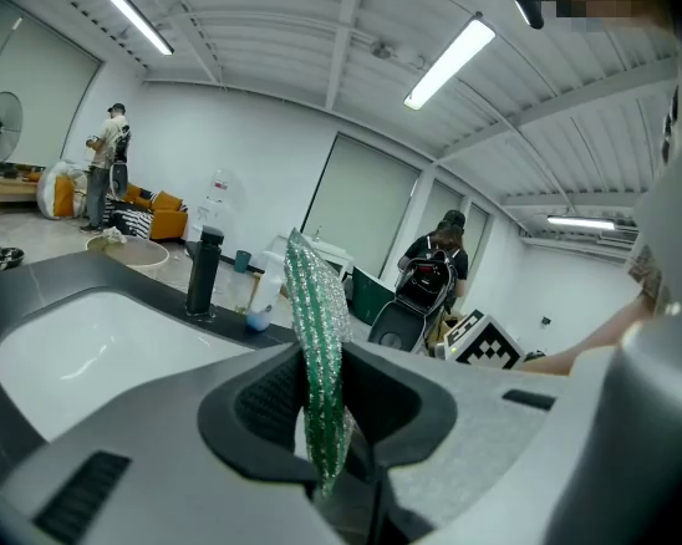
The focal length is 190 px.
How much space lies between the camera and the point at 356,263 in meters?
3.21

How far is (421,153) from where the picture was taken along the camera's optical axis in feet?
8.60

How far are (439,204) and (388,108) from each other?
1935mm

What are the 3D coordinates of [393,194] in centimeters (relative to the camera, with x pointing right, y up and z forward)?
(93.4, 132.7, 303.8)

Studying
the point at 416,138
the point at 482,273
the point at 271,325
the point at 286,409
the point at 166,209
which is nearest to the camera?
the point at 286,409

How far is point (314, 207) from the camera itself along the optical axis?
9.272 feet

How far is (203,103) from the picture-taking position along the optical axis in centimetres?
184.1

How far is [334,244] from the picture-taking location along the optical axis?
10.010 ft

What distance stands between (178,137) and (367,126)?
306.9 cm

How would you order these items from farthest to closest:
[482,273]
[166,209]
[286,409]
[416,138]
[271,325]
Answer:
[482,273] > [416,138] > [166,209] > [271,325] > [286,409]

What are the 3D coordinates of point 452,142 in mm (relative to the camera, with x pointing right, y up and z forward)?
(1760, 1932, 2285)

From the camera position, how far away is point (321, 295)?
0.11 metres

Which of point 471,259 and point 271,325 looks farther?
point 471,259

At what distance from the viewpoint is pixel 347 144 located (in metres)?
2.66

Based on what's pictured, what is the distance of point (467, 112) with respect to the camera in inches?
61.75

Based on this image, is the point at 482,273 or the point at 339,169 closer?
the point at 339,169

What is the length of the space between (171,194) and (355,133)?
3.17m

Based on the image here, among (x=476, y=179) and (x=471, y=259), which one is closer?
(x=476, y=179)

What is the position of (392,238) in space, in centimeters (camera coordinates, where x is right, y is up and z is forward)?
(91.6, 59.3, 323.7)

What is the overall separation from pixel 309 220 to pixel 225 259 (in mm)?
1468

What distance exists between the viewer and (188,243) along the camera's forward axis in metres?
0.38

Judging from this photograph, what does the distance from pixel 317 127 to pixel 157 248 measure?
273.8cm

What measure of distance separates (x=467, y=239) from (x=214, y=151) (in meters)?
4.89
